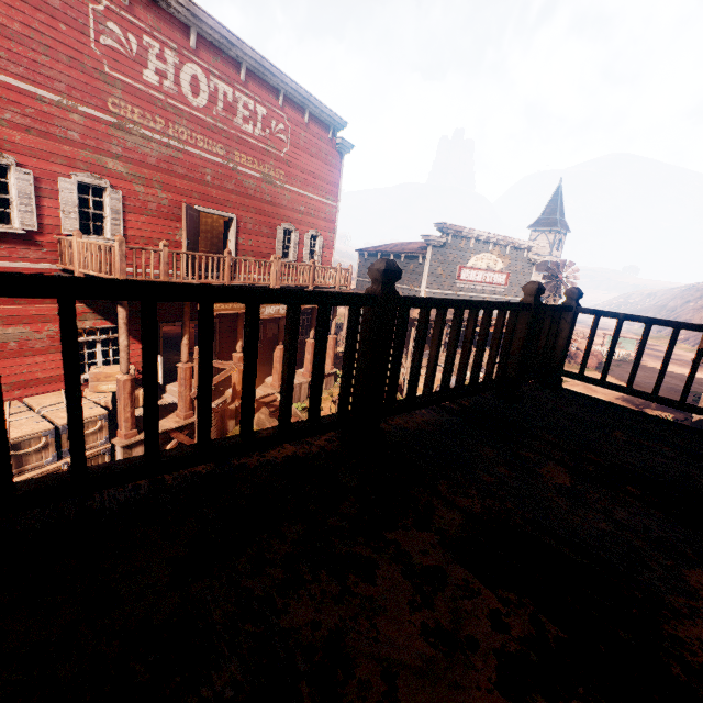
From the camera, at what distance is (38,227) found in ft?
28.8

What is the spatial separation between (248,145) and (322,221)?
5.54 meters

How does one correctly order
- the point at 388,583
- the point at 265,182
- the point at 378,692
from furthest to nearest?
the point at 265,182 → the point at 388,583 → the point at 378,692

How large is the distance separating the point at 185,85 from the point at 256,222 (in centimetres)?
484

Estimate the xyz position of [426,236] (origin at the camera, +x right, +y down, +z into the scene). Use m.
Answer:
(4.29, -6.55, 20.06)

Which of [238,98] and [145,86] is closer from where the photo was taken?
[145,86]

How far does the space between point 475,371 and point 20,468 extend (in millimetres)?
9391

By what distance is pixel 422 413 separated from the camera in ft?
9.27

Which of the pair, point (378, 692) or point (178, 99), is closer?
point (378, 692)

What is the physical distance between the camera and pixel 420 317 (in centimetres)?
230

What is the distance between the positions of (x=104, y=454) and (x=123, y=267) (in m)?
4.68

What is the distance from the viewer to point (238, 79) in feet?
41.1

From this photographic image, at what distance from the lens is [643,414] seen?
344 cm

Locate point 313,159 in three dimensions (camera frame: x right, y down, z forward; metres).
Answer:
(-1.81, -9.13, 16.75)

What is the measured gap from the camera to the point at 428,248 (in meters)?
20.4

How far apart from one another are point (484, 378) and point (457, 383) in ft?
1.41

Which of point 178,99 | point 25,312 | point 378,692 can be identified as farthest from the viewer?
point 178,99

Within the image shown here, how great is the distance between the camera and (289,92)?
568 inches

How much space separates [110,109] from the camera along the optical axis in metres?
9.49

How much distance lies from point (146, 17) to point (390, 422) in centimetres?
1351

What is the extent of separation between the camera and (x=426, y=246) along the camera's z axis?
2195 cm

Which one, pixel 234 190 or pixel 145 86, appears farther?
pixel 234 190

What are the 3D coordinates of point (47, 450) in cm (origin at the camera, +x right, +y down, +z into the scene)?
(-667, 218, 772)
